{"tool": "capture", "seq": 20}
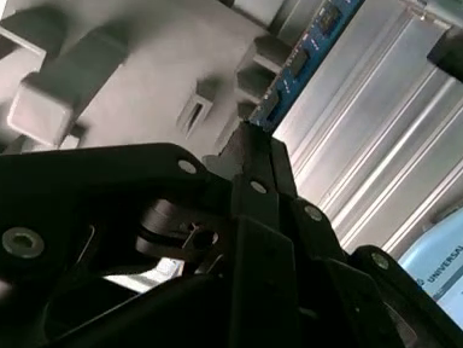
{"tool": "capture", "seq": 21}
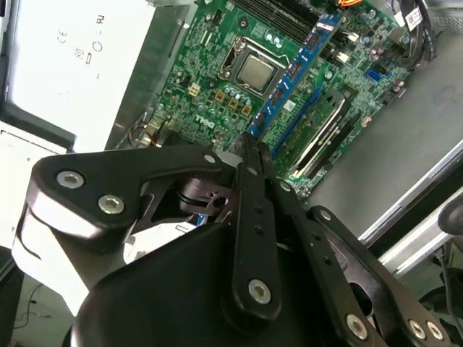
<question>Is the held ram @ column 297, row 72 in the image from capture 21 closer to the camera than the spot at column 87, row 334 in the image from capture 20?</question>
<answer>no</answer>
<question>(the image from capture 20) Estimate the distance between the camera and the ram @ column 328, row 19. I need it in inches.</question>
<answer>6.5 in</answer>
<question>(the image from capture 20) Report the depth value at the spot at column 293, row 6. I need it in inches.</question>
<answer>13.8 in</answer>
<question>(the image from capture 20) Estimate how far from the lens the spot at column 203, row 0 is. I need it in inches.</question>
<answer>13.5 in</answer>
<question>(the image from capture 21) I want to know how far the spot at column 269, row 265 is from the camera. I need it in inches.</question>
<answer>2.9 in</answer>
